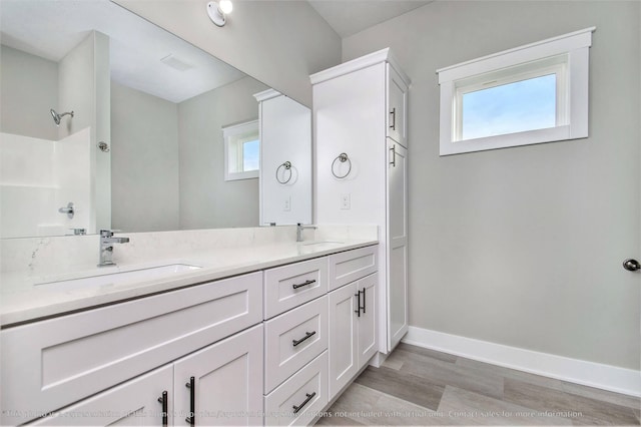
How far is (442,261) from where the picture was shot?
2209 mm

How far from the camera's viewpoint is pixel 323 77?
222 cm

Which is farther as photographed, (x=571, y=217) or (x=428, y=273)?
(x=428, y=273)

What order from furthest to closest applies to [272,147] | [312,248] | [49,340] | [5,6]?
[272,147] → [312,248] → [5,6] → [49,340]

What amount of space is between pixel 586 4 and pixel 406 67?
112 centimetres

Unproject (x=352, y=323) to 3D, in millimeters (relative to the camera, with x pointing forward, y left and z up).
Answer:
(1624, -182, -634)

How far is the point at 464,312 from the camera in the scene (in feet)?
6.97

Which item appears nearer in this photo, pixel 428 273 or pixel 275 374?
pixel 275 374

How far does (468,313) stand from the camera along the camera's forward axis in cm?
211

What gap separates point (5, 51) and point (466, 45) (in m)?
2.57

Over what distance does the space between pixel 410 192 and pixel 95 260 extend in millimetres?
2065

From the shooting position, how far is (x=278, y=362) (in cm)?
110

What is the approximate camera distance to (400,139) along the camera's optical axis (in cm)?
216

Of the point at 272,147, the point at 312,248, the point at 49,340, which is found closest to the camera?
the point at 49,340

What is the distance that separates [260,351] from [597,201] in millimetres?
2134

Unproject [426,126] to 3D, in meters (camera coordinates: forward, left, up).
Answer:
(2.27, -0.85, 0.70)

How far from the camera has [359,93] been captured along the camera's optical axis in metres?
2.05

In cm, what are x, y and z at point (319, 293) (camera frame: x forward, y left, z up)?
(136, 0, -39)

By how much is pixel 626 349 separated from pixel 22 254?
2965mm

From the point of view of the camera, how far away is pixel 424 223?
2275 mm

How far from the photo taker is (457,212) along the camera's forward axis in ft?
7.06

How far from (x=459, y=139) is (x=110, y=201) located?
2242 millimetres

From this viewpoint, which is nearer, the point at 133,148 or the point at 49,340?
the point at 49,340
